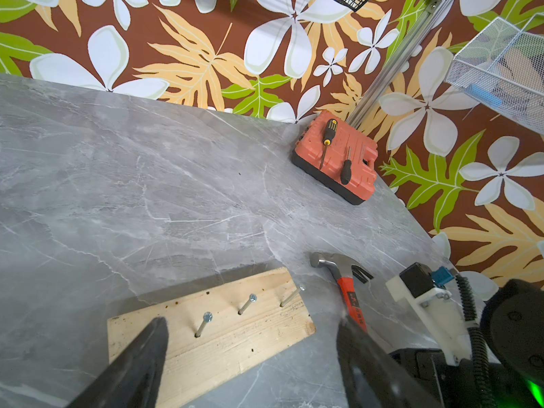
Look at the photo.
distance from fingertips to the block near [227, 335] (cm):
15
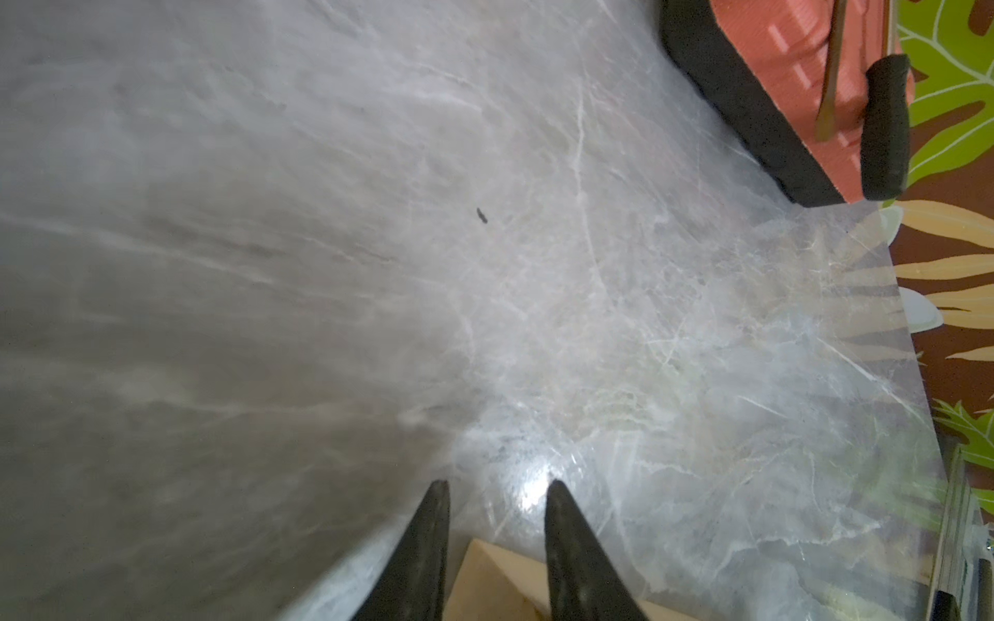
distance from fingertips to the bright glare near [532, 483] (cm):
4
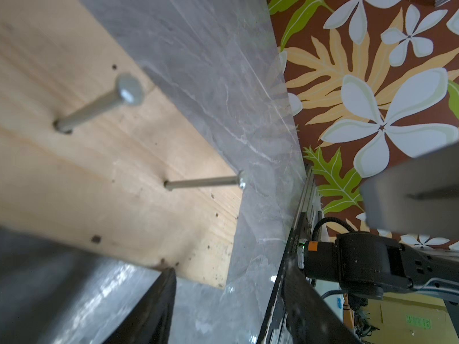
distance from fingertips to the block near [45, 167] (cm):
9
